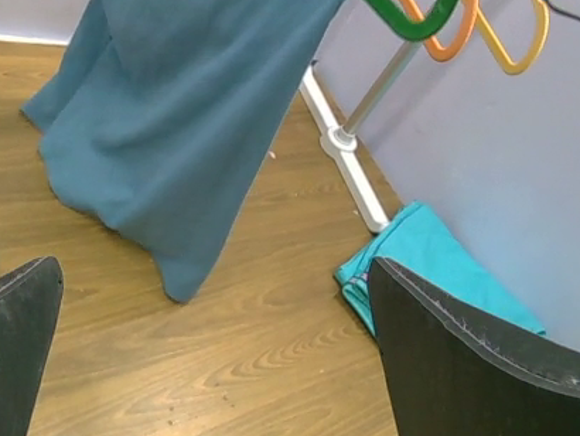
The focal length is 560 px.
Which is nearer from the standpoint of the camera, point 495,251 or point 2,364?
point 2,364

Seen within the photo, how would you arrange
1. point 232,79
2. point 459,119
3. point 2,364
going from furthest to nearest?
point 459,119 > point 232,79 > point 2,364

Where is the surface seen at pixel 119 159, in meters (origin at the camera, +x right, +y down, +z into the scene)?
(-0.178, -0.061, 0.563)

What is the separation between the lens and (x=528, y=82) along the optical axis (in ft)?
2.76

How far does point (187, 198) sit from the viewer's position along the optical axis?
530mm

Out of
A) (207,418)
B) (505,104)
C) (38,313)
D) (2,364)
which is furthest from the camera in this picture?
(505,104)

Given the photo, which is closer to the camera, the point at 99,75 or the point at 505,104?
the point at 99,75

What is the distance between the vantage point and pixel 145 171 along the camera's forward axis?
1.797 ft

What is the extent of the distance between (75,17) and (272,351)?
1.739 ft

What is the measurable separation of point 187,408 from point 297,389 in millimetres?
139

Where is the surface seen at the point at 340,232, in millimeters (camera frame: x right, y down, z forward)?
(72, 22, 835)

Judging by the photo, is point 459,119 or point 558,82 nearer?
point 558,82

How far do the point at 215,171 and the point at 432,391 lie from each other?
408 millimetres

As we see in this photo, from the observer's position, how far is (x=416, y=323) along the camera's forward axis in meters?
0.12

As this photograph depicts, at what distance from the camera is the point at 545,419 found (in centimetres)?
6.9

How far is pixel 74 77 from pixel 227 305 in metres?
0.32

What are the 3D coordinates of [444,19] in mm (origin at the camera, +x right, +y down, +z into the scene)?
(93, -120, 340)

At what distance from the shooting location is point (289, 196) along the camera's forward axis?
32.40 inches

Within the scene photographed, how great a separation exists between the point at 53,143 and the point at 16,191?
7.0 centimetres

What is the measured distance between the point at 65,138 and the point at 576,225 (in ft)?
2.31

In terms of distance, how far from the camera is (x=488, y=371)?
0.275ft

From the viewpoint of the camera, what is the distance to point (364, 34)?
1.03m

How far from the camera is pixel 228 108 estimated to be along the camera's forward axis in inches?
18.00
